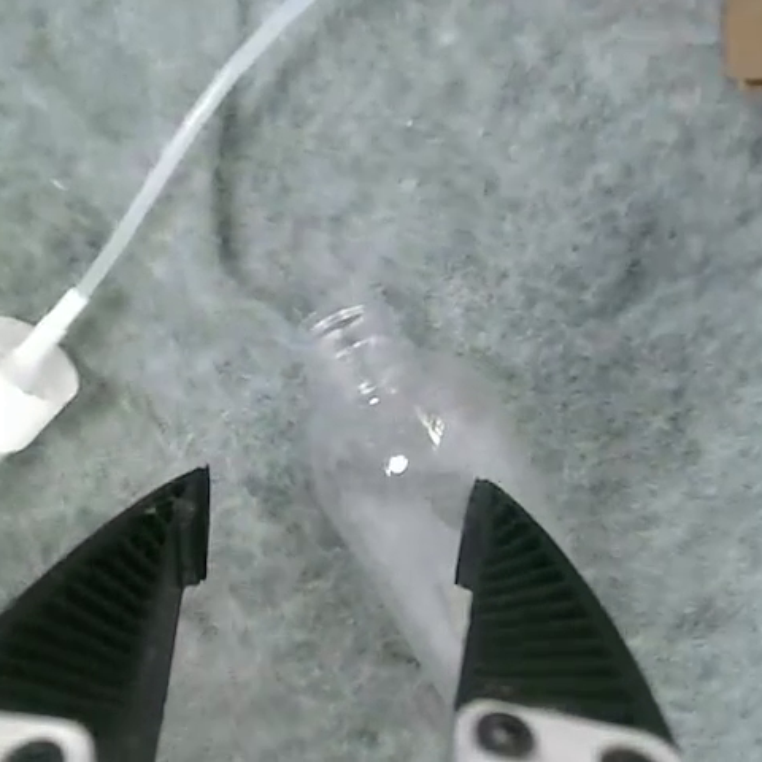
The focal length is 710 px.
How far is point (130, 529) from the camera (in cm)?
11.3
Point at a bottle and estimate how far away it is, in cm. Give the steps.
Position in the image: (408, 427)
Endpoints: (342, 534), (510, 428)
Apparent size = √((510 - 342)² + (534 - 428)²) = 199 px
Physical size ≈ 4.9 cm
Depth = focal length · physical size / apparent size = 710 · 4.9 / 199 = 17.5 cm
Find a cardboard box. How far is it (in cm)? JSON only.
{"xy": [751, 64], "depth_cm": 13.1}
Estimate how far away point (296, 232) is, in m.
0.15
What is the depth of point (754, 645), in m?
0.20
